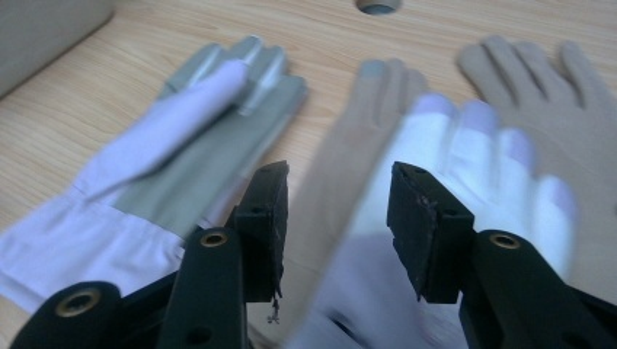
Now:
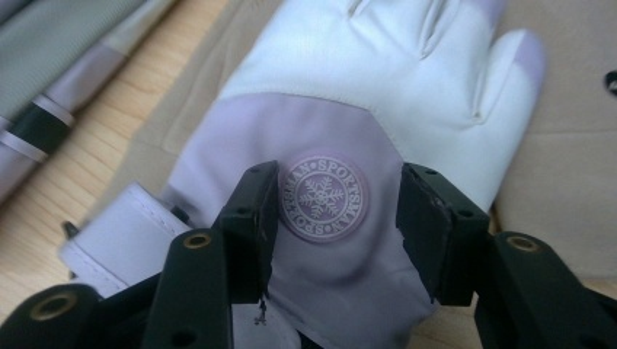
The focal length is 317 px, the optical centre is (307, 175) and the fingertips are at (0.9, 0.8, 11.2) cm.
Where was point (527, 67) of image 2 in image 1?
[564, 209]
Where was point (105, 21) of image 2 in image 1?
[240, 157]
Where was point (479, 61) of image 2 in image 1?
[528, 205]
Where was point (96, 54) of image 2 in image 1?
[236, 183]
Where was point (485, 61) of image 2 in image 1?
[531, 204]
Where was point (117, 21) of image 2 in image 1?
[246, 155]
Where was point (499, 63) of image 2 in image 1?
[541, 203]
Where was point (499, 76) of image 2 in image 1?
[544, 216]
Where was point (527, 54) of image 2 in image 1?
[561, 197]
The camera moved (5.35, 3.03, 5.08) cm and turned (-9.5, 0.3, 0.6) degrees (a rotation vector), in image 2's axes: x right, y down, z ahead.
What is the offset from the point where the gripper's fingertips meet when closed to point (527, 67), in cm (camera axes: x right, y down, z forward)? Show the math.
Same point in image 1: (564, 209)
Lens distortion: small
With the camera's turn undone = (564, 209) rotated by (9.5, -0.3, -0.6) degrees = (560, 154)
Disparity in y = 154 − 67 = 87 px
Pixels from centre = 154 − 175 = -21 px
Depth = (focal length × move down − pixels from centre × move ahead) ÷ disparity = (317 × 3.03 − (-21) × 5.08) ÷ 87 = (960.51 − (-106.68)) ÷ 87 = 1067.19 ÷ 87 = 12.3 cm
Right of the camera ≈ 8.7 cm
Down from the camera ≈ -4.2 cm
From the fingertips = (right, down, depth) − fingertips = (8.7, -4.2, 12.3) − (0.9, 0.8, 11.2) = (7.8, -5.0, 1.1) cm
Is that point where the fingertips would close? no
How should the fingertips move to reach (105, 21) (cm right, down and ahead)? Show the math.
Same point in image 1: (240, 157)
Lens distortion: small
With the camera's turn undone = (240, 157) rotated by (9.5, -0.3, -0.6) degrees = (236, 104)
Disparity in x = 236 − 105 = 131 px
Pixels from centre = 236 − 307 = -71 px
Depth = (focal length × move right − pixels from centre × move ahead) ÷ disparity = (317 × 5.35 − (-71) × 5.08) ÷ 131 = (1695.95 − (-360.68)) ÷ 131 = 2056.63 ÷ 131 = 15.7 cm
Right of the camera = (x − centre x) × depth ÷ focal length = (105 − 307) × 15.7 ÷ 317 = -10.0 cm
Down from the camera = (y − centre y) × depth ÷ focal length = (21 − 175) × 15.7 ÷ 317 = -7.6 cm
From the fingertips = (right, down, depth) − fingertips = (-10.0, -7.6, 15.7) − (0.9, 0.8, 11.2) = (-10.9, -8.4, 4.5) cm
Is that point where the fingertips would close? no
